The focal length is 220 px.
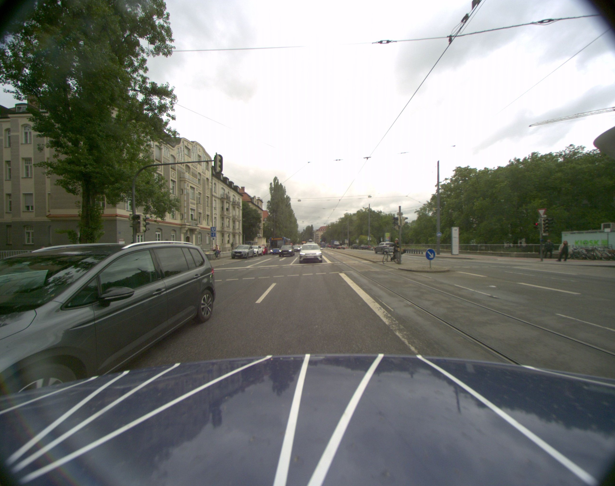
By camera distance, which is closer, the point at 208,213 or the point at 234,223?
the point at 208,213

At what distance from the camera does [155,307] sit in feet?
9.90

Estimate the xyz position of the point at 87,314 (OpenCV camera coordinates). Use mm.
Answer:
(-2245, 727, 2205)

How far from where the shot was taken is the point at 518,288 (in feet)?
23.3

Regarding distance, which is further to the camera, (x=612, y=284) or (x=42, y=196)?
(x=42, y=196)

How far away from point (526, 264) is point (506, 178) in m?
43.5

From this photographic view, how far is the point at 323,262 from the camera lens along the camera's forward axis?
58.0ft

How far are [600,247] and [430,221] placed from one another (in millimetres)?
52968

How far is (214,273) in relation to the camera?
1303 centimetres

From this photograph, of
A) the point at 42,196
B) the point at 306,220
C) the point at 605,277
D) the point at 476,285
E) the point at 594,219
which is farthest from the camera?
the point at 306,220

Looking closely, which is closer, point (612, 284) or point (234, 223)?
point (612, 284)

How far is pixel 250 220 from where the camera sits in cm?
6678

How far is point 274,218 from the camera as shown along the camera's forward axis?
7663 centimetres

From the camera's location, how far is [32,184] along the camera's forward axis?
2431cm

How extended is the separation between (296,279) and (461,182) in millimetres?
71026

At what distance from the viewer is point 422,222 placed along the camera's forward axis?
74207 millimetres

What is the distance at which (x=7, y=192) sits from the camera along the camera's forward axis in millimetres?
25100

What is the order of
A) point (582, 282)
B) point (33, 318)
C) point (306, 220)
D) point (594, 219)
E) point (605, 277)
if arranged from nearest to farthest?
point (33, 318) < point (582, 282) < point (605, 277) < point (594, 219) < point (306, 220)

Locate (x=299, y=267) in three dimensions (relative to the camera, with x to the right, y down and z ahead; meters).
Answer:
(-0.53, 1.68, 15.00)

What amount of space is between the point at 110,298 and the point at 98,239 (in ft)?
46.8

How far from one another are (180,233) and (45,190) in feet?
46.8

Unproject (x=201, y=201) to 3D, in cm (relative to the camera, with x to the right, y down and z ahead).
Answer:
(-2020, -787, 4141)

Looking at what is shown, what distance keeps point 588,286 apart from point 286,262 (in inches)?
637
